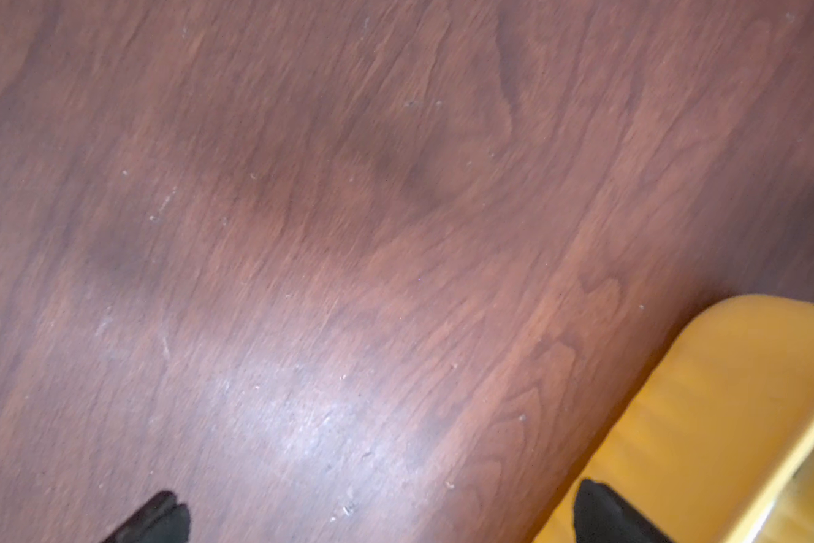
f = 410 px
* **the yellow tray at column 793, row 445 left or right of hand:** Right
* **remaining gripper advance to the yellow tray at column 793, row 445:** 2.7 centimetres
